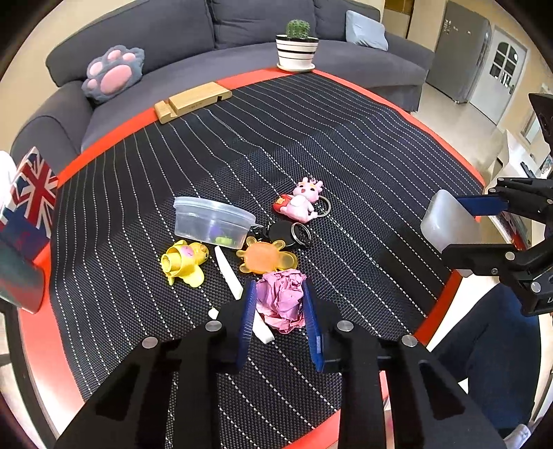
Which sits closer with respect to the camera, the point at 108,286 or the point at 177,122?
the point at 108,286

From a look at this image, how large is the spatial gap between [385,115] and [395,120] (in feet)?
0.07

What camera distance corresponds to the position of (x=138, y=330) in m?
0.13

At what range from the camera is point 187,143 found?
0.24 m

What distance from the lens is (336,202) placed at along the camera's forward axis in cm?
19.3

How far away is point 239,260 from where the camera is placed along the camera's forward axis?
162 mm

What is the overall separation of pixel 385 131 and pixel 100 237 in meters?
0.39

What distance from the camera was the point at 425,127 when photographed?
0.953 ft

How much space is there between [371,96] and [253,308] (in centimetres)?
44.4

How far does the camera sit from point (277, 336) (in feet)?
0.44

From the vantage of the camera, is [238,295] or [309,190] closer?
[238,295]

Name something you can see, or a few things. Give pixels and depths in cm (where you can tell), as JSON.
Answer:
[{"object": "clear plastic tub", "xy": [213, 221]}, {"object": "crumpled pink paper ball", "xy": [282, 301], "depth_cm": 11.7}, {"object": "pink plush keychain", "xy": [306, 199], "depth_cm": 17.4}, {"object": "black striped mat", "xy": [346, 173], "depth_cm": 21.4}, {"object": "orange translucent toy", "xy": [266, 259], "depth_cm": 15.1}, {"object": "yellow toy", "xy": [183, 263], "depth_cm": 13.5}]

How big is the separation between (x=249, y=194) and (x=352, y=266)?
0.11 metres

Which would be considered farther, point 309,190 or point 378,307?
point 309,190

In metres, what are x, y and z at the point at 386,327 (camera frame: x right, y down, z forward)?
(0.081, 0.071, 0.135)

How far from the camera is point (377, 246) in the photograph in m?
0.17

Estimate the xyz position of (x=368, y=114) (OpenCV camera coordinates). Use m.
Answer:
(0.146, -0.193, 0.284)

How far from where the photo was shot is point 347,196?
0.643 ft
